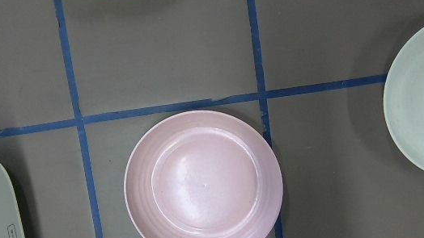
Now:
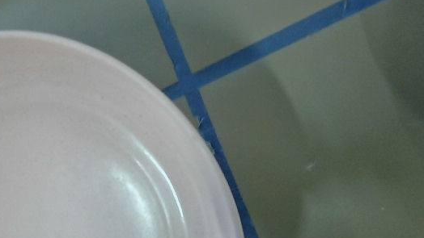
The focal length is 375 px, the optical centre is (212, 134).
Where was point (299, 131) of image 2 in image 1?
[307, 131]
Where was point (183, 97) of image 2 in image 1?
[257, 100]
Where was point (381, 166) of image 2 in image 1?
[337, 155]
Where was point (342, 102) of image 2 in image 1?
[329, 123]
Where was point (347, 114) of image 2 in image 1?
[330, 129]
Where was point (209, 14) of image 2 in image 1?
[282, 66]
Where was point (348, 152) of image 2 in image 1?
[325, 145]
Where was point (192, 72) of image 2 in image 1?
[266, 90]
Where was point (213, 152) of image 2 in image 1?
[264, 130]
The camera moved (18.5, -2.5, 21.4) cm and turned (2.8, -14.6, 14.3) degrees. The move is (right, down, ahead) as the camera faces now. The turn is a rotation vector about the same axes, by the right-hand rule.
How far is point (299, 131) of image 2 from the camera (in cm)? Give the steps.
In image 1: (307, 131)
Lens distortion: small
Corrected for the turn = (307, 131) rotated by (-2.8, 14.6, -14.3) degrees = (415, 111)
Parallax in x = 415 - 299 = 116 px
Pixels from centre = 415 - 212 = 203 px
Depth = (focal length × move right - pixels from centre × move ahead) / parallax = (375 × 18.5 - 203 × 21.4) / 116 = (6937.5 - 4344.2) / 116 = 2593.3 / 116 = 22.4 cm
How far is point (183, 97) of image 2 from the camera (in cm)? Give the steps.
In image 1: (257, 100)
Lens distortion: small
Corrected for the turn = (257, 100) rotated by (-2.8, 14.6, -14.3) degrees = (349, 94)
Parallax in x = 349 - 183 = 166 px
Pixels from centre = 349 - 212 = 137 px
Depth = (focal length × move right - pixels from centre × move ahead) / parallax = (375 × 18.5 - 137 × 21.4) / 166 = (6937.5 - 2931.8) / 166 = 4005.7 / 166 = 24.1 cm
